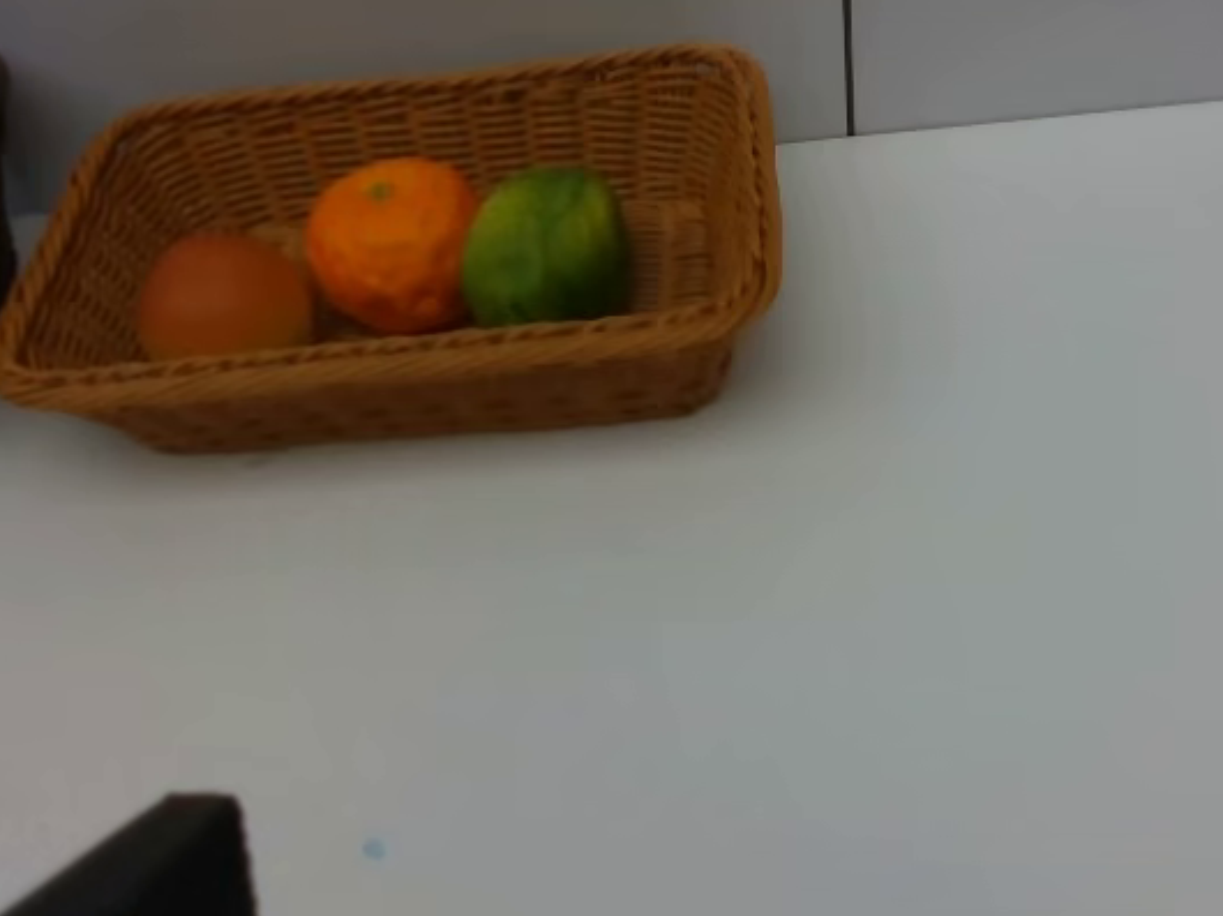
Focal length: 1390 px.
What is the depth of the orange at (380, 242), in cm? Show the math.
Physical size ~ 6.5 cm
Endpoints: (305, 233), (463, 253)
Size in pixels = sqrt((463 - 305)**2 + (253 - 233)**2) = 159 px
Depth = focal length * physical size / size in pixels = 1390 * 6.5 / 159 = 56.8 cm
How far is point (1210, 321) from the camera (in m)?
0.552
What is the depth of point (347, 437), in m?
0.549
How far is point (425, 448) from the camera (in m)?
0.552
